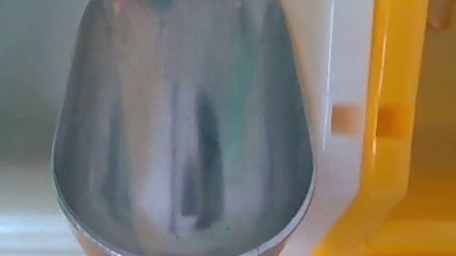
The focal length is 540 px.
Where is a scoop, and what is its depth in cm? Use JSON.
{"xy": [184, 125], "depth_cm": 12.7}
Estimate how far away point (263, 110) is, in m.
0.129
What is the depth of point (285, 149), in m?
0.121
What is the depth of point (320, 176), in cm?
12.1
